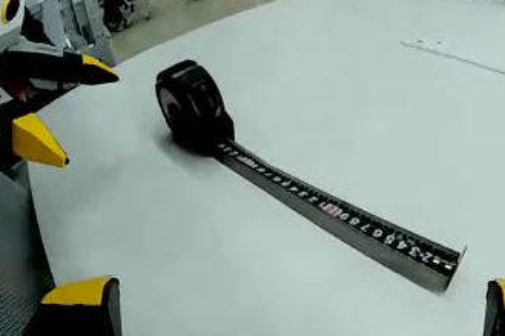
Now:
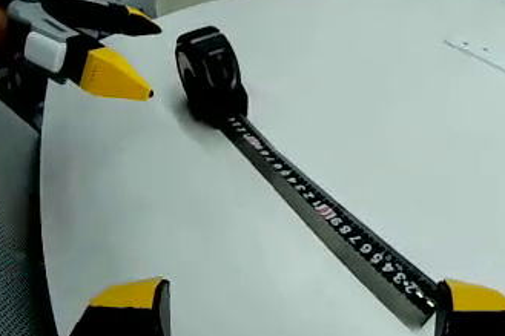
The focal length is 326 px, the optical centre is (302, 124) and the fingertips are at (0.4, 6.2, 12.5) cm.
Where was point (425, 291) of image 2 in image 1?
[441, 256]
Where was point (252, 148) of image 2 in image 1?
[247, 167]
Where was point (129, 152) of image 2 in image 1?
[123, 189]
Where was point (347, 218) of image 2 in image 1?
[353, 211]
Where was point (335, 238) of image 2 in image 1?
[346, 230]
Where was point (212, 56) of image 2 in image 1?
[196, 87]
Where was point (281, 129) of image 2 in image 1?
[273, 147]
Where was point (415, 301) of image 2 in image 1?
[433, 267]
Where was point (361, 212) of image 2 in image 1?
[363, 204]
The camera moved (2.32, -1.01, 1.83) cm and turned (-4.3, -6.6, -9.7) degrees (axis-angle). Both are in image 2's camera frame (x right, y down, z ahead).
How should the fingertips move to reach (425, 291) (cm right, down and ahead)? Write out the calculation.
Same point in image 1: (441, 256)
Lens distortion: too large to triangulate
Depth by eye ≈ 16.7 cm
Right of the camera ≈ 7.3 cm
Down from the camera ≈ 10.0 cm
From the fingertips = (right, down, depth) − fingertips = (7.3, 10.0, 16.7) − (0.4, 6.2, 12.5) = (6.9, 3.8, 4.2) cm
Would the fingertips close on that exact spot? no
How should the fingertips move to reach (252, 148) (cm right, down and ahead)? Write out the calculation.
Same point in image 1: (247, 167)
Lens distortion: small
Without the rotation = (247, 167) rotated by (4.3, 6.6, 9.7) degrees = (281, 135)
Disparity in x = 281 − 252 = 29 px
Pixels from centre = 281 − 302 = -21 px
Depth = (focal length × move right − pixels from centre × move ahead) ÷ disparity = (326 × 2.32 − (-21) × 1.83) ÷ 29 = (756.32 − (-38.43)) ÷ 29 = 794.75 ÷ 29 = 27.4 cm
Right of the camera = (x − centre x) × depth ÷ focal length = (252 − 302) × 27.4 ÷ 326 = -4.2 cm
Down from the camera = (y − centre y) × depth ÷ focal length = (148 − 124) × 27.4 ÷ 326 = 2.0 cm
From the fingertips = (right, down, depth) − fingertips = (-4.2, 2.0, 27.4) − (0.4, 6.2, 12.5) = (-4.6, -4.2, 14.9) cm
Would the fingertips close on that exact spot? no
